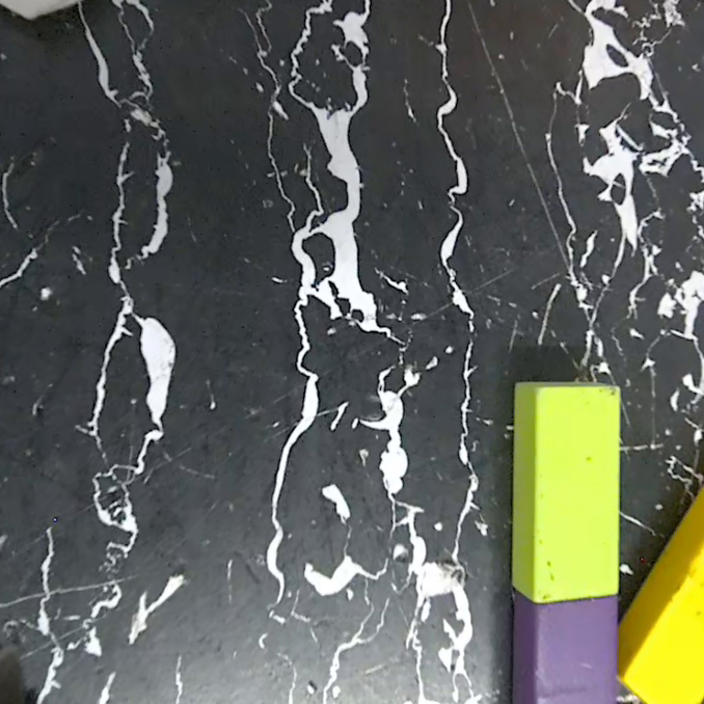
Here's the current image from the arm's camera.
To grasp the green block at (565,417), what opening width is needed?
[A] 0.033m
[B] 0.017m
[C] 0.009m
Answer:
A
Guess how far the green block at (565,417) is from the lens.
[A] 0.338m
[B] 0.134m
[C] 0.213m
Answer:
C
